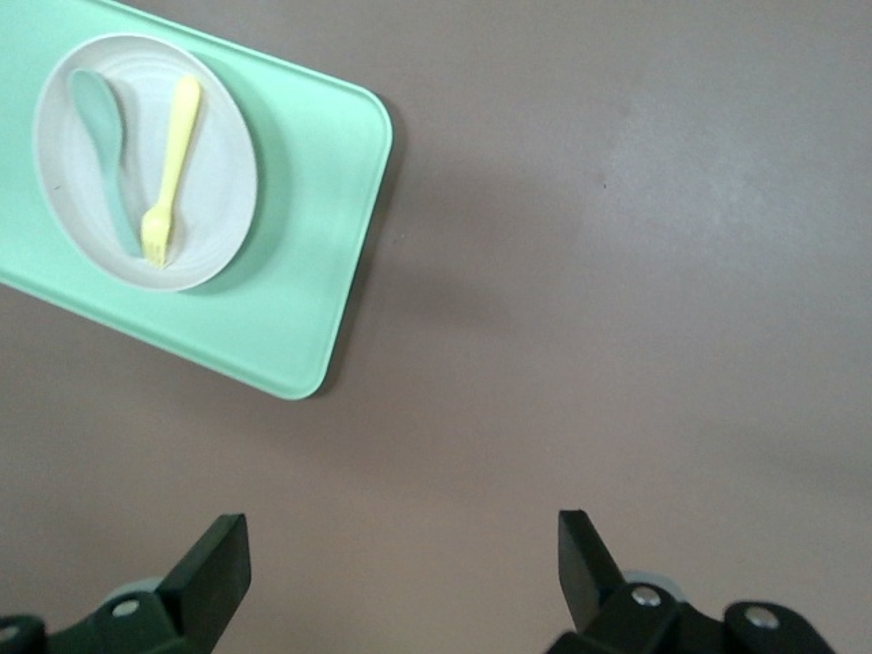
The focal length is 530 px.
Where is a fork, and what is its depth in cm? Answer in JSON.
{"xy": [156, 228], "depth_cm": 43.8}
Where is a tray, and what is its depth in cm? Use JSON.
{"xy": [262, 323], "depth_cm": 46.0}
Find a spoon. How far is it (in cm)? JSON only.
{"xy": [96, 102], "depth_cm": 41.8}
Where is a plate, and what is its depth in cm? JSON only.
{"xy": [143, 67], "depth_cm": 41.4}
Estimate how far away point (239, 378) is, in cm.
47.4
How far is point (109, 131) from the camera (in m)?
0.43
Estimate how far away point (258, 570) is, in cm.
53.8
